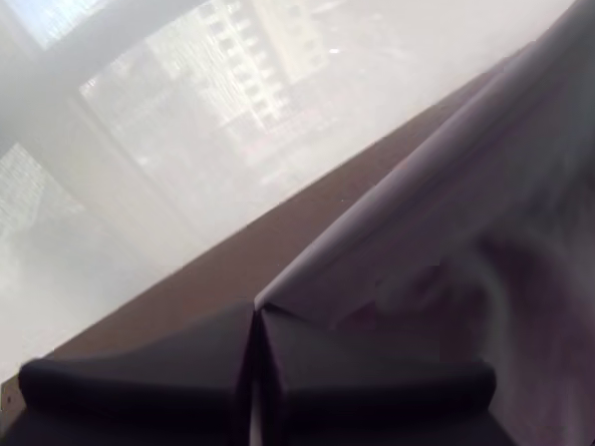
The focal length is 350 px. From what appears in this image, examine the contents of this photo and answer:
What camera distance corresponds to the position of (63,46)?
10.04 inches

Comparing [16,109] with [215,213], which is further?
[215,213]

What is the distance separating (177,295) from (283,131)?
0.26 m

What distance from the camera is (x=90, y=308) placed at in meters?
0.45

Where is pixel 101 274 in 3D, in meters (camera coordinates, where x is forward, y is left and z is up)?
(0.433, 0.276, -0.074)

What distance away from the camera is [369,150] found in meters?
0.26

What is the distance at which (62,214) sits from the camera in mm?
356

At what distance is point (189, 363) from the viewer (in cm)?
5.1

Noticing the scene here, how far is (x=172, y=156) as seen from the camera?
0.38 meters

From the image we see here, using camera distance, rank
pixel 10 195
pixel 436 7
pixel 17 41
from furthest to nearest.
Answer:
pixel 436 7
pixel 10 195
pixel 17 41

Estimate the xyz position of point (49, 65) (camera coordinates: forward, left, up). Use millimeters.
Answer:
(258, 247, 163)

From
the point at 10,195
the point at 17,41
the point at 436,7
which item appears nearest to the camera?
the point at 17,41

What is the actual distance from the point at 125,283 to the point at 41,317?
16.5cm

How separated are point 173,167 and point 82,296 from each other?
9.81 inches

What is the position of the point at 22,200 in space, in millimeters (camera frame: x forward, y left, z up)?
(317, 325, 27)

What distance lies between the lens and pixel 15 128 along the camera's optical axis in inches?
10.73

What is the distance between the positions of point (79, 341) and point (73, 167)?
0.653 feet

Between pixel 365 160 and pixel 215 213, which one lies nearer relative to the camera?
pixel 365 160

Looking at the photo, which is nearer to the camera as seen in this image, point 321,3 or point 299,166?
point 321,3

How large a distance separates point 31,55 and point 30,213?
19.5 centimetres

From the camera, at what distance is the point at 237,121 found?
15.45 inches

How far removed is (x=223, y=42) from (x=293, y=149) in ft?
0.56

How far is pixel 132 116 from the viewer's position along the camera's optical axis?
333mm
